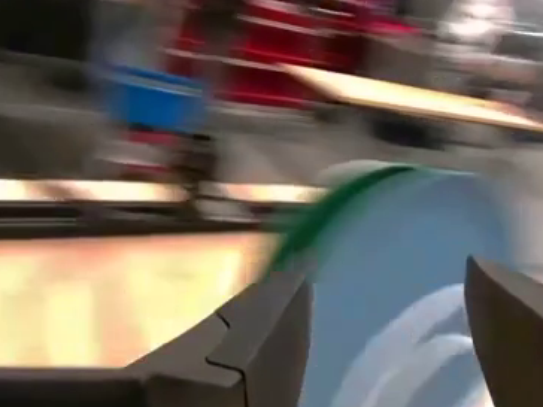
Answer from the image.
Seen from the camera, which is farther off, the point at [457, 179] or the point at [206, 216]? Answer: the point at [206, 216]
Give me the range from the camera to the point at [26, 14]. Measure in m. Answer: 2.856 m
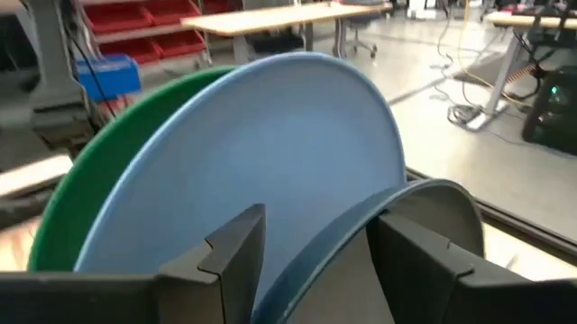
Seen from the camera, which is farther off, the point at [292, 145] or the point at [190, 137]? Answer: the point at [292, 145]
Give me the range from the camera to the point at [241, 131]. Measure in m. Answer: 0.133 m
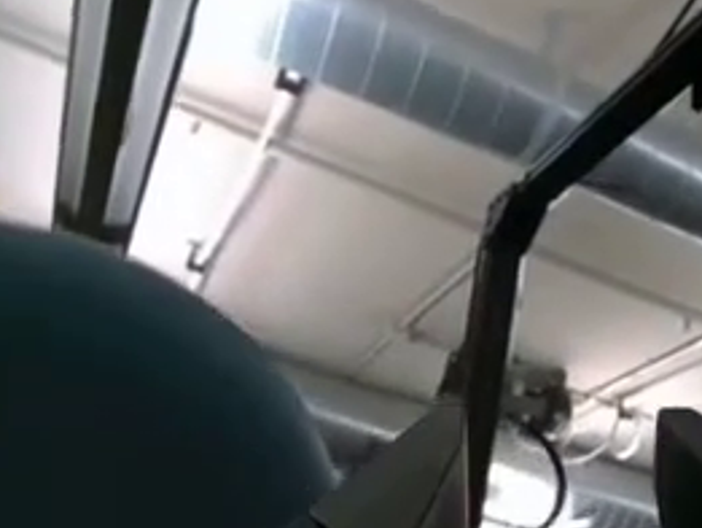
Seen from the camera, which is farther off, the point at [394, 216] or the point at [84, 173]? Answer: the point at [394, 216]
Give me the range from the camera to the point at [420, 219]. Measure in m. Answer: 3.588 m
